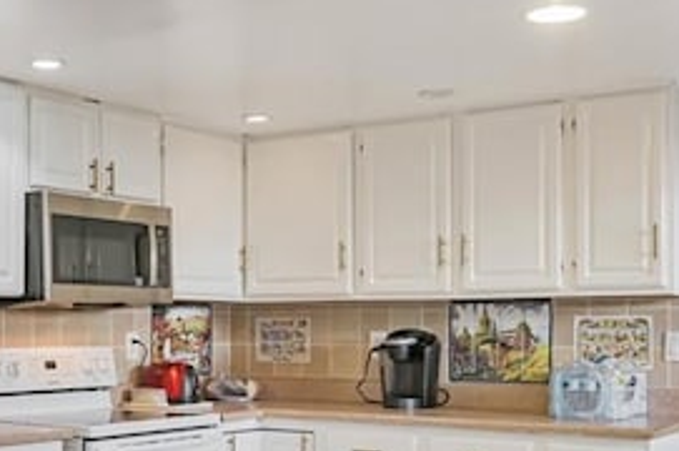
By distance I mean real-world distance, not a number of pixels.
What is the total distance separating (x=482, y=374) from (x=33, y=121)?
212 centimetres

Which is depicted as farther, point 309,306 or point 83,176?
point 309,306

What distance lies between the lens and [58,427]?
374 cm

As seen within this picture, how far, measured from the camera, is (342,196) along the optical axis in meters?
4.98

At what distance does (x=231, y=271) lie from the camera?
512 centimetres

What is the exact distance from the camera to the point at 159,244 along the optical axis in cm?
458

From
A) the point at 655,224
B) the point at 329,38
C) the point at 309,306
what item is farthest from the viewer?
the point at 309,306

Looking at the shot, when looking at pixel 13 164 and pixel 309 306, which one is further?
pixel 309 306

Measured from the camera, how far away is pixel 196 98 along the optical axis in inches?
172

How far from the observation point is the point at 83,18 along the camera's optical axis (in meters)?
3.20

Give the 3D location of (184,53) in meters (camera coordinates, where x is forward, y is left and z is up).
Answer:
(3.65, 0.49, 0.53)

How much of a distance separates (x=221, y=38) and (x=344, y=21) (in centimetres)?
40

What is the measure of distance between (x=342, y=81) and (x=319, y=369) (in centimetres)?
169

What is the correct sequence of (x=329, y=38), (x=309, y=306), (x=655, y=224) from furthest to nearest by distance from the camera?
(x=309, y=306) > (x=655, y=224) > (x=329, y=38)

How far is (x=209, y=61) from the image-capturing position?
377 centimetres

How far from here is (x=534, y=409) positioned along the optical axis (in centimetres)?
475

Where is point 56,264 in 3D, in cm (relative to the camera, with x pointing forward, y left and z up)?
(407, 101, -14)

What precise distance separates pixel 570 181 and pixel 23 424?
219cm

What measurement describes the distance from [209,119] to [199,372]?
4.05ft

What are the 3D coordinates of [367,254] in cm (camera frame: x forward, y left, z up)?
(489, -11, -12)

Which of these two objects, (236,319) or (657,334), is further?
(236,319)

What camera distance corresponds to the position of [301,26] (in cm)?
336

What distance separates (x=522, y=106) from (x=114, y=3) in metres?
1.99
